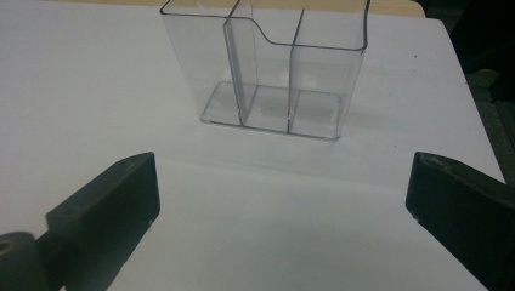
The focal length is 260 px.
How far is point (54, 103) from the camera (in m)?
0.275
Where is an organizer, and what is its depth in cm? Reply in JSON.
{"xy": [269, 52], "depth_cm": 16.7}
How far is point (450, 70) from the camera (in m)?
0.266
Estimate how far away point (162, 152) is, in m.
0.225
